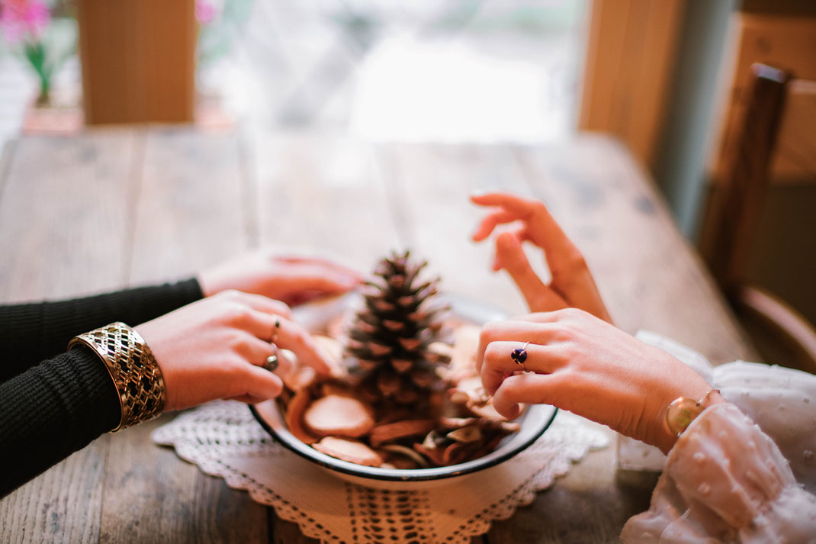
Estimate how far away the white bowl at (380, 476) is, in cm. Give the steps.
Edges: (250, 409), (557, 409)
True size: about 25.2 cm
Apparent size = 557 - 250 = 307 px
Focal length: about 700 px
Depth = focal length * true size / apparent size = 700 * 25.2 / 307 = 57.5 cm
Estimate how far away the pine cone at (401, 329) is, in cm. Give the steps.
Edges: (404, 251), (400, 406)
True size: about 14.7 cm
Apparent size = sqrt((404 - 400)^2 + (406 - 251)^2) = 155 px
Depth = focal length * true size / apparent size = 700 * 14.7 / 155 = 66.4 cm
